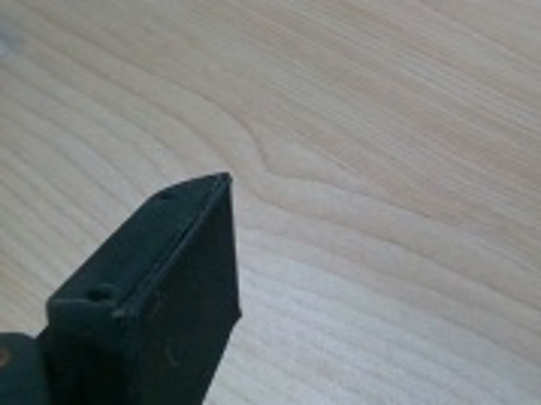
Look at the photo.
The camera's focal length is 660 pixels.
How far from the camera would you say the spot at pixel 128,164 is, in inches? Looks like 9.7 in.
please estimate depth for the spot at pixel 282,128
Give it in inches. Approximately 9.4 in.
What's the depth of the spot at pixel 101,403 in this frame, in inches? 2.9 in, roughly.
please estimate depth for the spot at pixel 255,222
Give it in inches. It's 8.6 in away.
